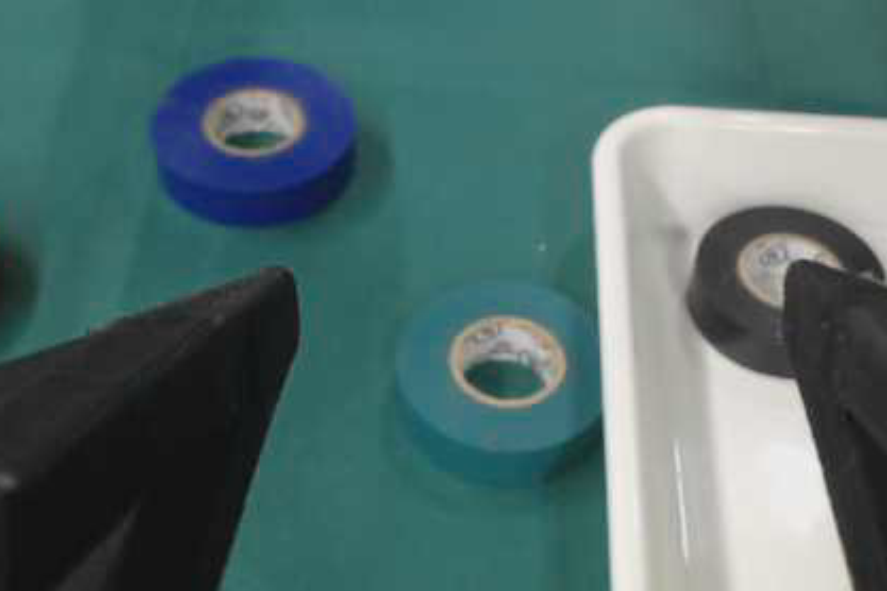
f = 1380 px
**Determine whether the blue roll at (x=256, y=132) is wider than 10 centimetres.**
No

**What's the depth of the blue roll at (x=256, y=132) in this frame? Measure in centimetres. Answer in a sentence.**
The blue roll at (x=256, y=132) sits 51.3 centimetres from the camera.

